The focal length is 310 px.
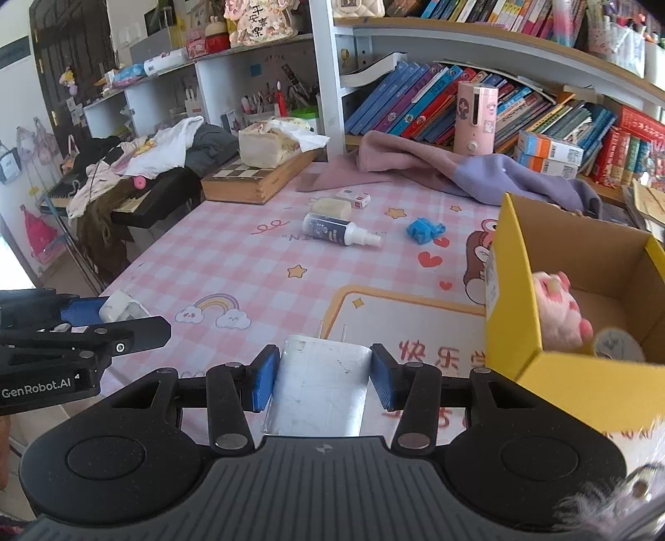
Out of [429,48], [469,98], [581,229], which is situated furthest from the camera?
[429,48]

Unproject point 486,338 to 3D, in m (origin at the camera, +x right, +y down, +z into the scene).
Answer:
(0.175, 0.066, 0.295)

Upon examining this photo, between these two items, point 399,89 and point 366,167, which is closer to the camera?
point 366,167

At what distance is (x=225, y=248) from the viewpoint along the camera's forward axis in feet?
1.531

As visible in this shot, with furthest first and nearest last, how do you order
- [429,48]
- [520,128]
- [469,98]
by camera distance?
[429,48] → [520,128] → [469,98]

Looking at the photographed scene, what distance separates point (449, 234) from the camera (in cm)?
44.1

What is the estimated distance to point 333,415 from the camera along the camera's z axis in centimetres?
11.1

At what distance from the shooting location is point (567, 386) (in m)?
0.160

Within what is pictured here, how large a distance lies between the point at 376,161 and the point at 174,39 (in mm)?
965

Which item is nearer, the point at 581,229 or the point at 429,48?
the point at 581,229

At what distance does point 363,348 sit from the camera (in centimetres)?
12.9

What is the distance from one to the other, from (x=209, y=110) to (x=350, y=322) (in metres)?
0.796

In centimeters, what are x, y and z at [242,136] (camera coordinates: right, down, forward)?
(-15.1, -26.6, 53.4)

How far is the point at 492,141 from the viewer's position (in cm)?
51.8

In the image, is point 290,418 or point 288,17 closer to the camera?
point 290,418

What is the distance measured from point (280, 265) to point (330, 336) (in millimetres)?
140

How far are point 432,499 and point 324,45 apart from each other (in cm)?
68.2

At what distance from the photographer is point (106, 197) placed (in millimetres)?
649

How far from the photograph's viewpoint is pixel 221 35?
601mm

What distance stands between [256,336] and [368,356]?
0.757 feet

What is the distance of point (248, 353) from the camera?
12.55 inches

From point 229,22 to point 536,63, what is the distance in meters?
0.777

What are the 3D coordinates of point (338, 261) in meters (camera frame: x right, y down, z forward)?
(0.021, -0.021, 0.416)
